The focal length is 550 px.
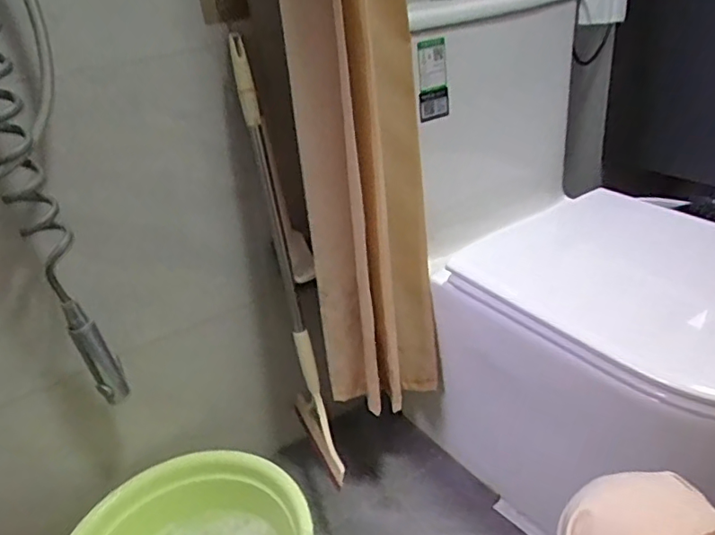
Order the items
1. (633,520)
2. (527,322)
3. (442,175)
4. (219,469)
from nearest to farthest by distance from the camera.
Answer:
1. (633,520)
2. (527,322)
3. (219,469)
4. (442,175)

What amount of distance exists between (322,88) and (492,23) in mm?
260

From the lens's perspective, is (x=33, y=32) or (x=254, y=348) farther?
(x=254, y=348)

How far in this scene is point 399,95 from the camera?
0.697 metres

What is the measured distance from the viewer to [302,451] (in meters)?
1.053

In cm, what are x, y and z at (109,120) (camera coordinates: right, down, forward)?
(-32.5, -19.2, 71.4)

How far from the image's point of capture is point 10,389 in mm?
763

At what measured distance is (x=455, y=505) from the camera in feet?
3.025

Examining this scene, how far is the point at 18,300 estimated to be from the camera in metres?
0.726

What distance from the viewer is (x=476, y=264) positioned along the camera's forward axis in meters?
1.030

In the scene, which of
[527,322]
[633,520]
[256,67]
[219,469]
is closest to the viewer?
[633,520]

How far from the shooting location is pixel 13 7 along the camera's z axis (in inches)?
23.24

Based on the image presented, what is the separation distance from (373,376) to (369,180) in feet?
1.013

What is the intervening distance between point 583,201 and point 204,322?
25.16 inches

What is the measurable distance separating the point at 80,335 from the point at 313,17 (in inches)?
19.94

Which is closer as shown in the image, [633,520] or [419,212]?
[633,520]

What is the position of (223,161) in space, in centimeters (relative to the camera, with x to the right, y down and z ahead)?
(-20.3, -16.1, 82.3)

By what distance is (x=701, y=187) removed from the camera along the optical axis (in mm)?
1132

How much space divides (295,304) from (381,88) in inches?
13.98

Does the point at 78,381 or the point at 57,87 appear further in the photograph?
the point at 78,381

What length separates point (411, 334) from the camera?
2.813 feet

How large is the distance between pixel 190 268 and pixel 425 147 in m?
0.599

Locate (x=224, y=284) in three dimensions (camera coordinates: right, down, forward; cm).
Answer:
(-21.7, 2.7, 88.9)
